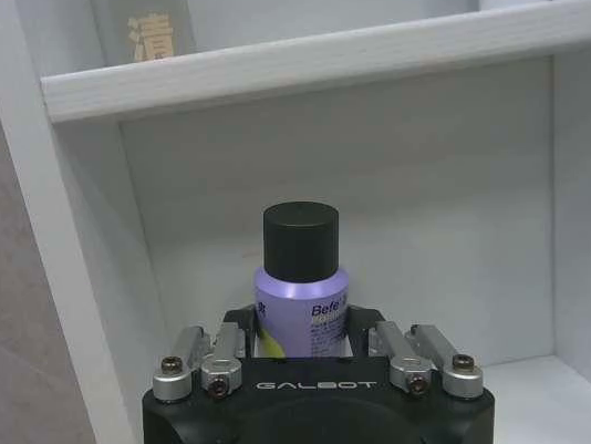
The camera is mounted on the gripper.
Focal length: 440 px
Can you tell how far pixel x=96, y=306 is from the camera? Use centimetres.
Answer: 17.0 centimeters or so.
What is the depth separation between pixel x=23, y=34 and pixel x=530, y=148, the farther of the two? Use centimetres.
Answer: By about 11.1 centimeters.
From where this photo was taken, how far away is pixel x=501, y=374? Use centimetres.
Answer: Pixel x=501, y=374 sits about 28.3 centimeters away.
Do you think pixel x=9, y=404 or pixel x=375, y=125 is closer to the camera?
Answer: The nearer one is pixel x=375, y=125.
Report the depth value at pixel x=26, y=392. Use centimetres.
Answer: Close to 28.8 centimeters.
